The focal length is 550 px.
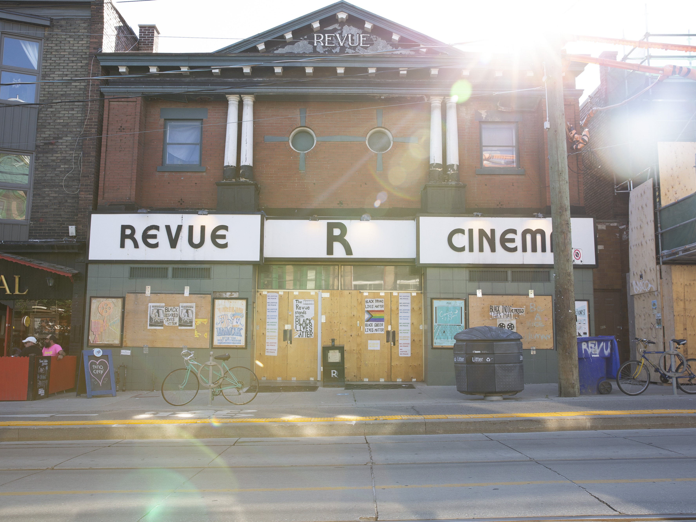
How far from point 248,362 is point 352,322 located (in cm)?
308

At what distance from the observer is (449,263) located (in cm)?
1524

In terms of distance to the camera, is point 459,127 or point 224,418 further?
point 459,127

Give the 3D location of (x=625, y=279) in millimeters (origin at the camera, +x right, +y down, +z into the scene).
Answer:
(8676, 563, 17343)

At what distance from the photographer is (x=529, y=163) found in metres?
16.4

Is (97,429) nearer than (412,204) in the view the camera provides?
Yes

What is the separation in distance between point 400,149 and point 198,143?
6079mm

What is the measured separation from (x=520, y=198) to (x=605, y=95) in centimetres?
694

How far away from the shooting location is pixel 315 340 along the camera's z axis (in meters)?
15.5

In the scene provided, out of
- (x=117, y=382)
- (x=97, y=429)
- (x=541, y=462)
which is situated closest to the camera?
(x=541, y=462)

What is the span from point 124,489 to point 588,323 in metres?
12.9

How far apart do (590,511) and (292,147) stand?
43.2 ft

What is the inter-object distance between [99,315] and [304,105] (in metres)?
8.46

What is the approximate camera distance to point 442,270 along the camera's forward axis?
15.3 metres

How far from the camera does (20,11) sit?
16220 mm

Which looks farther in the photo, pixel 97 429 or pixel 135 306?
pixel 135 306

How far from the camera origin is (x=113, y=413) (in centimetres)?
1059

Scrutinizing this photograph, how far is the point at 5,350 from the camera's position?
15.0 m

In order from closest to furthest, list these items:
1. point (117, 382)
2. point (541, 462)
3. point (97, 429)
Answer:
point (541, 462) → point (97, 429) → point (117, 382)

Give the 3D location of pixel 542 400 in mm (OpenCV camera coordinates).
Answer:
(4026, 2901, 11448)

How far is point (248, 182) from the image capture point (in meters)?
15.4

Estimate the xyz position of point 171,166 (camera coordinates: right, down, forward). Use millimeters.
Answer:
(-5253, -2826, 16238)

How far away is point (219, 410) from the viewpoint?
11.1m
